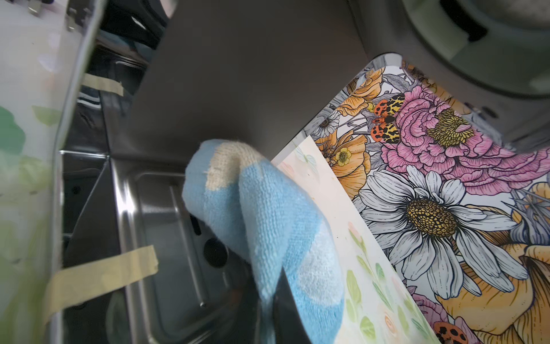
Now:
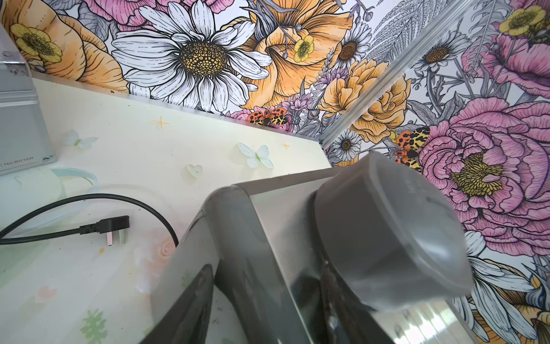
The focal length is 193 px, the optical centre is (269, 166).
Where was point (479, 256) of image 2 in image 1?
[461, 202]
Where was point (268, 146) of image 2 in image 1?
hidden
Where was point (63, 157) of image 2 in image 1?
out of view
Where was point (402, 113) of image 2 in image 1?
[379, 85]
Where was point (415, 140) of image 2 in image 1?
[392, 106]
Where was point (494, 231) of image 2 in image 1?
[472, 175]
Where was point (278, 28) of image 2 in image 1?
out of view
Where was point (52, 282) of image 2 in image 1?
out of view
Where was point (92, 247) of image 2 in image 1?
out of view
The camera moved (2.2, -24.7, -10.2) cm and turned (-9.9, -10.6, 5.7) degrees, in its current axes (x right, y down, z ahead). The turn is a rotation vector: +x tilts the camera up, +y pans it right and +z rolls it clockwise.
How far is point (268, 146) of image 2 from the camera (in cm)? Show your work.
Same point in image 1: hidden, so can't triangulate
Depth ≈ 62.1 cm
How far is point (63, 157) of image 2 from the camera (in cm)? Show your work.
Same point in image 1: out of view, so can't triangulate
Depth ≈ 30.9 cm
